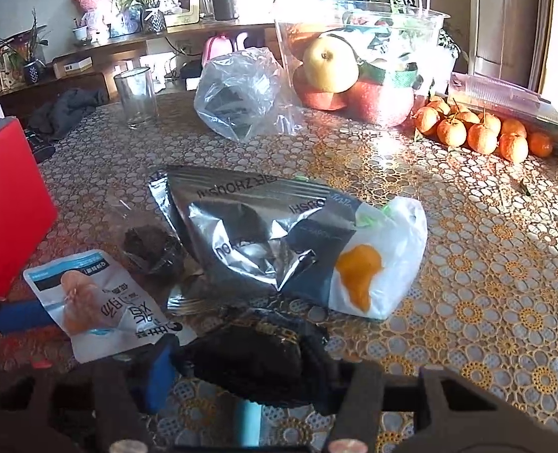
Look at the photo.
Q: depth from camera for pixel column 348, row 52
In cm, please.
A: 38.9
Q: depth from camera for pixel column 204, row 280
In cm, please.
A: 21.1
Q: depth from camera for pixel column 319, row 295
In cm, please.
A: 21.3
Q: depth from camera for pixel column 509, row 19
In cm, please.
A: 110.6
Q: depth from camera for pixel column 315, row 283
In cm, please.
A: 21.2
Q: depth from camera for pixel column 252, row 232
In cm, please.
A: 20.0
